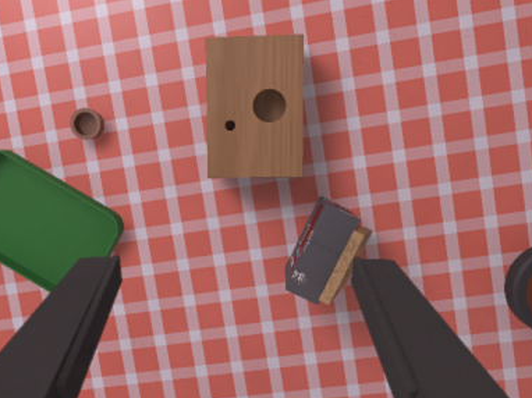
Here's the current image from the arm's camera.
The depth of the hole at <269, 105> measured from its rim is 24 mm.
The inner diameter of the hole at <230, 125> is 10 mm.
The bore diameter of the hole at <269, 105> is 30 mm.
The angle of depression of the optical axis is 84°.
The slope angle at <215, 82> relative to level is 0°.
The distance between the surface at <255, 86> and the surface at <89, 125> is 184 mm.
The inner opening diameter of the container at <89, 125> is 24 mm.
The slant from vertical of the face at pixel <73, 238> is 90°.
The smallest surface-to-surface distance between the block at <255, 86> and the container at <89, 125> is 114 mm.
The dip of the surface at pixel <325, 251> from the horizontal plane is 0°.
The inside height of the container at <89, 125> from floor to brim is 11 mm.
